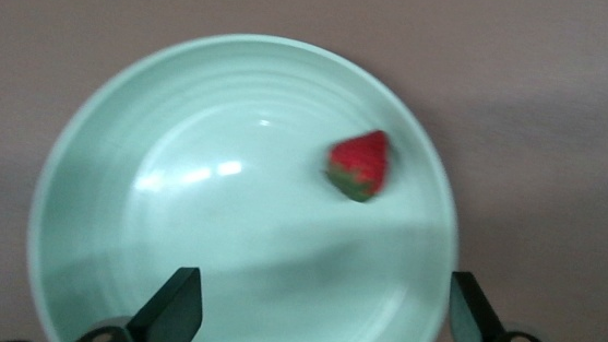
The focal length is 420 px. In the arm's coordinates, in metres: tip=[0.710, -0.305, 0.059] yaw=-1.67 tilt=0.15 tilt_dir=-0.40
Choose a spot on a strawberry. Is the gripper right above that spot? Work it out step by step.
Strawberry: pixel (357, 162)
Spot straight below the gripper: (328, 260)
Offset right in the picture ≈ 0.015 m
Offset up in the picture ≈ 0.051 m
Picture right, in the arm's axes = (cos(yaw), sin(yaw)) = (cos(-1.67), sin(-1.67)) = (-0.099, -0.995)
Picture up, in the arm's axes = (-sin(yaw), cos(yaw)) = (0.995, -0.099)
Move = offset right * picture right + offset up * picture up = 0.015 * (-0.099, -0.995) + 0.051 * (0.995, -0.099) = (0.049, -0.020) m
Target = tip + move = (0.710, -0.305) + (0.049, -0.020) = (0.759, -0.325) m
Length of the move = sqrt(0.049^2 + (-0.020)^2) = 0.053 m
Lined up (within 0.02 m)? 0.053 >= 0.02, so no
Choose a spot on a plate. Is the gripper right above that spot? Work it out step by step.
Plate: pixel (188, 165)
Spot straight below the gripper: (328, 260)
Offset right in the picture ≈ -0.071 m
Offset up in the picture ≈ 0.051 m
Picture right, in the arm's axes = (cos(yaw), sin(yaw)) = (cos(-1.67), sin(-1.67)) = (-0.099, -0.995)
Picture up, in the arm's axes = (-sin(yaw), cos(yaw)) = (0.995, -0.099)
Move = offset right * picture right + offset up * picture up = -0.071 * (-0.099, -0.995) + 0.051 * (0.995, -0.099) = (0.058, 0.066) m
Target = tip + move = (0.710, -0.305) + (0.058, 0.066) = (0.768, -0.239) m
Length of the move = sqrt(0.058^2 + 0.066^2) = 0.088 m
Lined up (within 0.02 m)? 0.088 >= 0.02, so no
